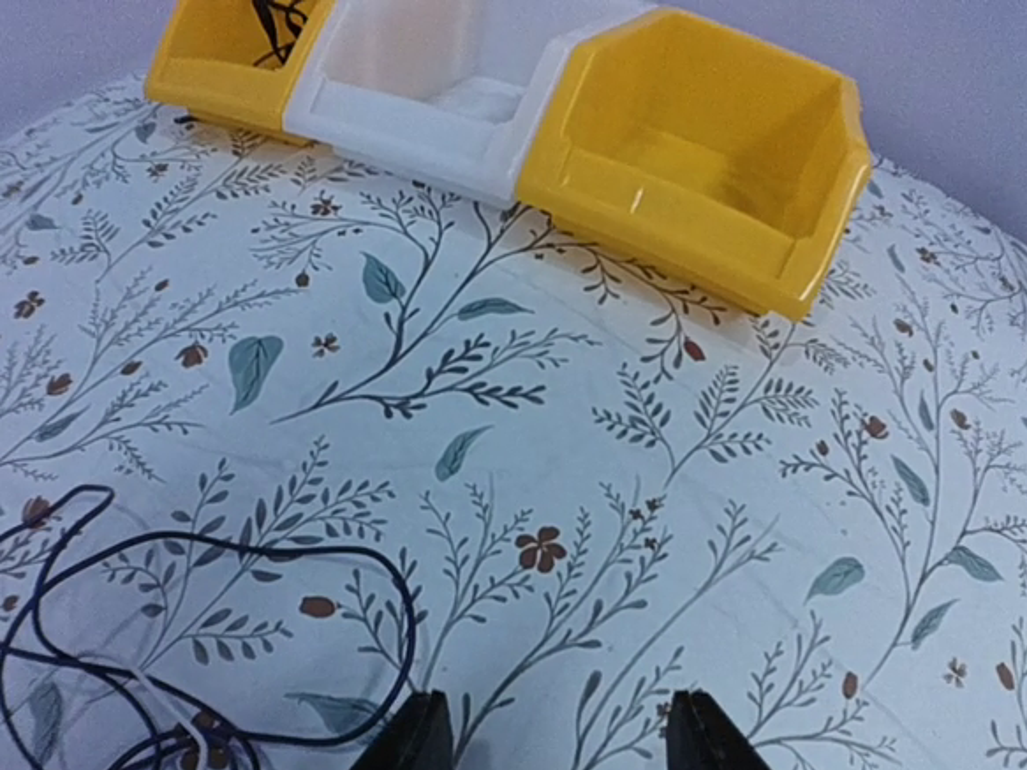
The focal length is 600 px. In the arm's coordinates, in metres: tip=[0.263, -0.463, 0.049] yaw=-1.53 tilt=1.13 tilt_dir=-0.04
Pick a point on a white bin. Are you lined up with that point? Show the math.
White bin: pixel (397, 110)
Going straight down, the gripper lands at: (526, 749)
Error right in the image ≈ -0.068 m
Error up in the image ≈ 0.218 m
Image right, in the arm's axes = (cos(yaw), sin(yaw)) = (cos(-1.53), sin(-1.53)) = (0.041, -0.999)
Image up, in the arm's axes = (-sin(yaw), cos(yaw)) = (0.999, 0.041)
Move = error right × image right + error up × image up = -0.068 × (0.041, -0.999) + 0.218 × (0.999, 0.041) = (0.215, 0.077) m
Goal = tip + move = (0.263, -0.463) + (0.215, 0.077) = (0.478, -0.386) m
Distance to move = √(0.215² + 0.077²) = 0.228 m
Lined up (within 0.02 m)? 0.228 ≥ 0.02, so no
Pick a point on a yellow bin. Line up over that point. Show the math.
Yellow bin: pixel (698, 148)
Going straight down, the gripper lands at: (526, 749)
Error right in the image ≈ 0.092 m
Error up in the image ≈ 0.316 m
Image right, in the arm's axes = (cos(yaw), sin(yaw)) = (cos(-1.53), sin(-1.53)) = (0.041, -0.999)
Image up, in the arm's axes = (-sin(yaw), cos(yaw)) = (0.999, 0.041)
Move = error right × image right + error up × image up = 0.092 × (0.041, -0.999) + 0.316 × (0.999, 0.041) = (0.319, -0.079) m
Goal = tip + move = (0.263, -0.463) + (0.319, -0.079) = (0.582, -0.542) m
Distance to move = √(0.319² + (-0.079)²) = 0.329 m
Lined up before moving (within 0.02 m)? 0.329 ≥ 0.02, so no
